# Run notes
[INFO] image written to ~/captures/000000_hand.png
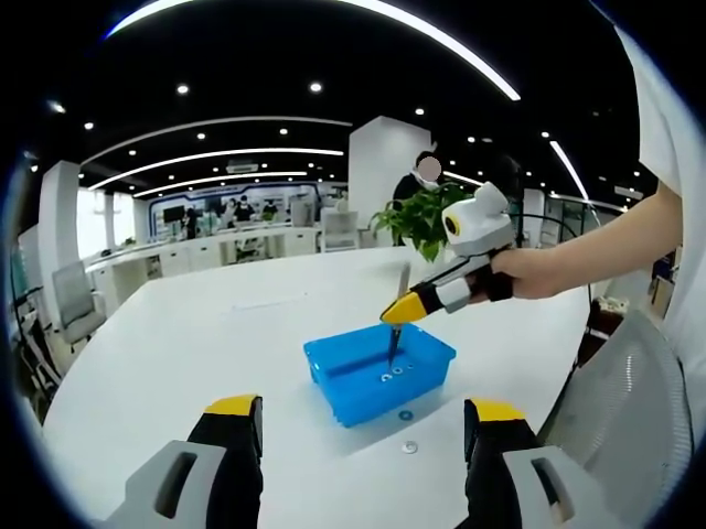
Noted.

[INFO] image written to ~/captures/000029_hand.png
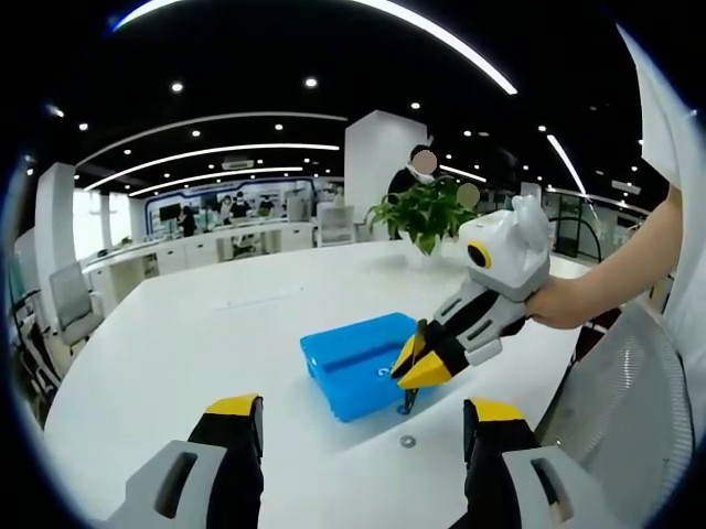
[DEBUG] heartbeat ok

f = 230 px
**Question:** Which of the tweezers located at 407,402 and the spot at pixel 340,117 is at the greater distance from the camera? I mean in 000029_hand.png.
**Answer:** the spot at pixel 340,117

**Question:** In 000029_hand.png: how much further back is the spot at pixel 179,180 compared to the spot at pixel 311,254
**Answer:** 2.60 metres

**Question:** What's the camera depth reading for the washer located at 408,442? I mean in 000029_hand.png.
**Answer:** 0.20 metres

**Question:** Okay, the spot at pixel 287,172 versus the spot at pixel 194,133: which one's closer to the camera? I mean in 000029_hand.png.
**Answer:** the spot at pixel 194,133

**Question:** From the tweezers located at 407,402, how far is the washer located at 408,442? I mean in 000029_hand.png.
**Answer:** 0.04 metres

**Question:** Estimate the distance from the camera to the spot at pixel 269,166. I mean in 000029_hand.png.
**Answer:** 4.41 metres

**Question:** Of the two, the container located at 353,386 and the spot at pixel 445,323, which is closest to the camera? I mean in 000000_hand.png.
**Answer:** the container located at 353,386

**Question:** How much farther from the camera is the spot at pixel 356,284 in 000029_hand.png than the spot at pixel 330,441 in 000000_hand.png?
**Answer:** 0.45 metres

